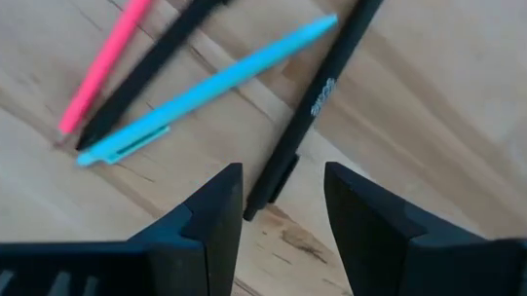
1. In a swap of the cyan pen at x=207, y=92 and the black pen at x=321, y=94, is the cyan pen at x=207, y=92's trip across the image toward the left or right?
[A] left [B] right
B
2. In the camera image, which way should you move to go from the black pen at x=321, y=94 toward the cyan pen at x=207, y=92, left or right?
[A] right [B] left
B
